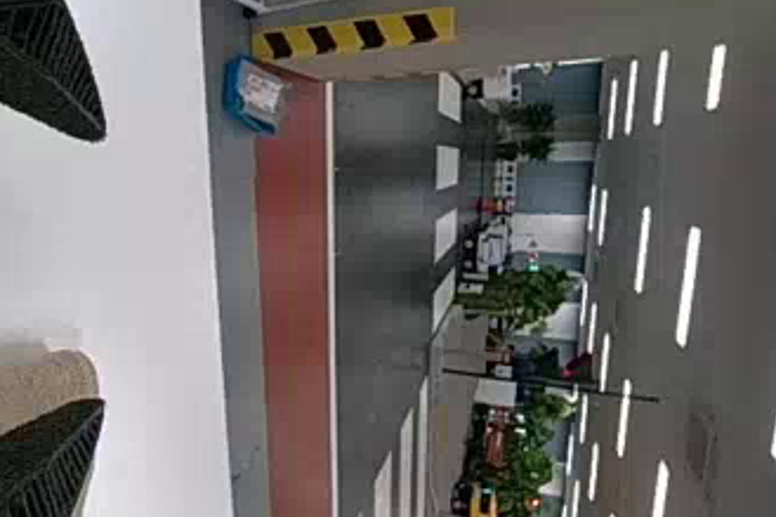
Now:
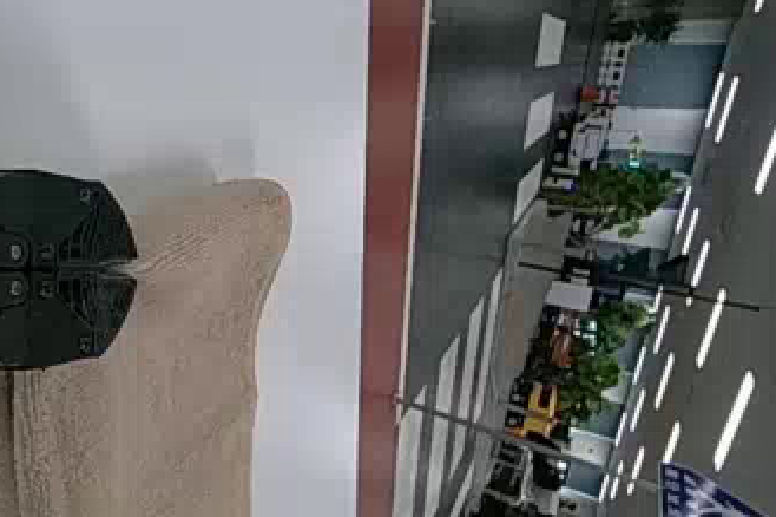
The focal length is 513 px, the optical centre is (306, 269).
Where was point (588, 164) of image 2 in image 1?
[495, 269]
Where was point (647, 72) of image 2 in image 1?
[534, 183]
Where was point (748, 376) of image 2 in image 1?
[662, 463]
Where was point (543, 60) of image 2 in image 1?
[442, 183]
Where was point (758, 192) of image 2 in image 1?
[638, 292]
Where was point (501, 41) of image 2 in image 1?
[402, 173]
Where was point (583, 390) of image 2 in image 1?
[521, 490]
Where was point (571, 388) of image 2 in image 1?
[510, 488]
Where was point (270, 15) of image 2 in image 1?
[112, 376]
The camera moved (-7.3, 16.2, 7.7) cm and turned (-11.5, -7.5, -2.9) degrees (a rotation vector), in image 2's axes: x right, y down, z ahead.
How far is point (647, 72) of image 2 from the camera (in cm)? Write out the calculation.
Same point in image 1: (534, 183)
Lens distortion: small
Without the rotation = (534, 183) rotated by (11.5, 7.5, 2.9) degrees = (644, 76)
Parallax in y = 76 - 72 = 4 px, too small to triangulate
Depth: about 1175.2 cm
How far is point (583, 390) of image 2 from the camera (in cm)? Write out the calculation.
Same point in image 1: (521, 490)
Lens distortion: small
Without the rotation = (521, 490) rotated by (11.5, 7.5, 2.9) degrees = (578, 398)
Parallax in y = 398 - 390 = 8 px, too small to triangulate
Depth: about 974.7 cm
